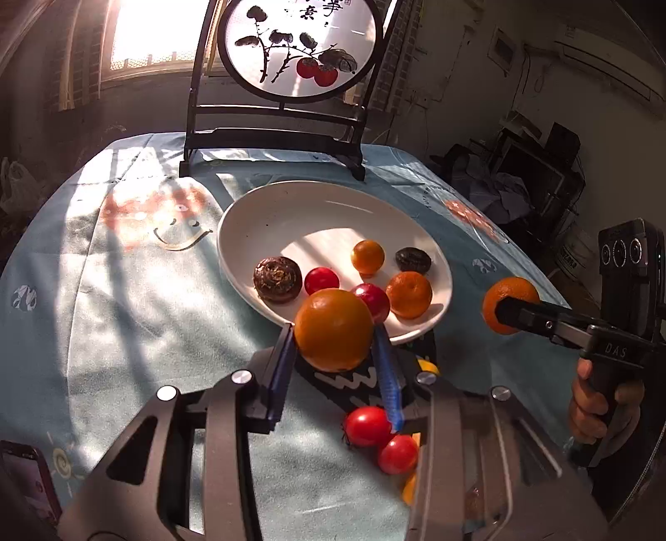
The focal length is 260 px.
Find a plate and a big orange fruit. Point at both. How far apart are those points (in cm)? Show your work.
Plate: pixel (311, 222), depth ≈ 32.6 cm
Big orange fruit: pixel (408, 290), depth ≈ 22.8 cm
Difference in the image plane ≈ 12.4 cm
Depth difference = 32.6 − 22.8 = 9.8 cm
Distance = √(difference in the image plane² + depth difference²) = √(12.4² + 9.8²) = 15.8 cm
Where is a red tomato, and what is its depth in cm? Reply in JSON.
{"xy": [366, 427], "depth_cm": 13.9}
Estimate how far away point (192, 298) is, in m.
0.200
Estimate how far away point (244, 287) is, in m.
0.200
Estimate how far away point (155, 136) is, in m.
0.467
